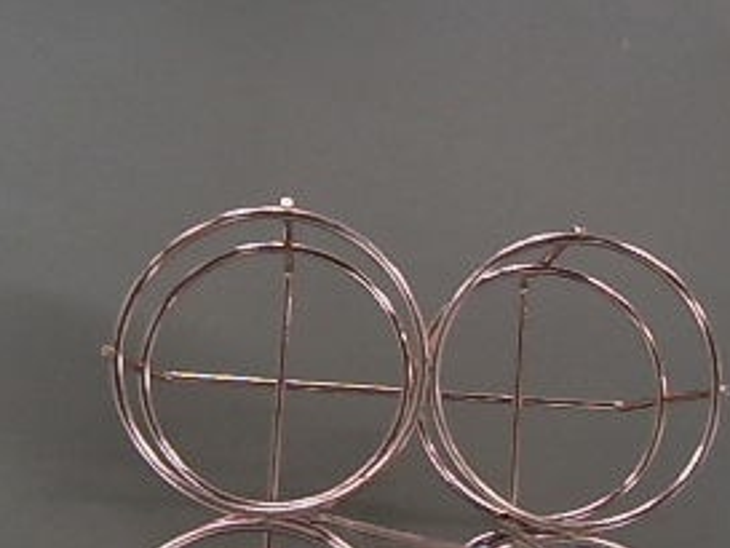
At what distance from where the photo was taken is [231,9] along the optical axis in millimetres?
624

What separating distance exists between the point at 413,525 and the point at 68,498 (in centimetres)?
14.1

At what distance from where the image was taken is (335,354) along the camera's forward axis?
55.6 cm

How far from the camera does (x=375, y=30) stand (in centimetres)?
62.7

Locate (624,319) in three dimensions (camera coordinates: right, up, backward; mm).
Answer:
(122, -21, -575)

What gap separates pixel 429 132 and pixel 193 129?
4.37 inches

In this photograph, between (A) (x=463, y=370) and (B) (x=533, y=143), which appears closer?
(A) (x=463, y=370)

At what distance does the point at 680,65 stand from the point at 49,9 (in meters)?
0.313

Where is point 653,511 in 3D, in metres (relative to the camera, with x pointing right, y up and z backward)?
(0.127, -0.105, -0.536)

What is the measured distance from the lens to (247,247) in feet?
1.873

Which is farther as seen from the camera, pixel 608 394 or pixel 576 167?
pixel 576 167

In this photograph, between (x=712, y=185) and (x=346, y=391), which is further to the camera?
(x=712, y=185)

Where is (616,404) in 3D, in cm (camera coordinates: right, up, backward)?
(11.4, -6.0, -55.6)

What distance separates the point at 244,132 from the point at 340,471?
0.170 meters

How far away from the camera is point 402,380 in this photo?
55.4 centimetres

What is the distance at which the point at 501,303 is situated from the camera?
0.573 m

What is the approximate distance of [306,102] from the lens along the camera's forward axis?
1.990 ft

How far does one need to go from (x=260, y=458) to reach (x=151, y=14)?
0.228 m

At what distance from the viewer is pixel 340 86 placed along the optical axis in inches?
24.07

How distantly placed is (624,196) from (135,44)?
0.806 feet

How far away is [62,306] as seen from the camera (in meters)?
0.556
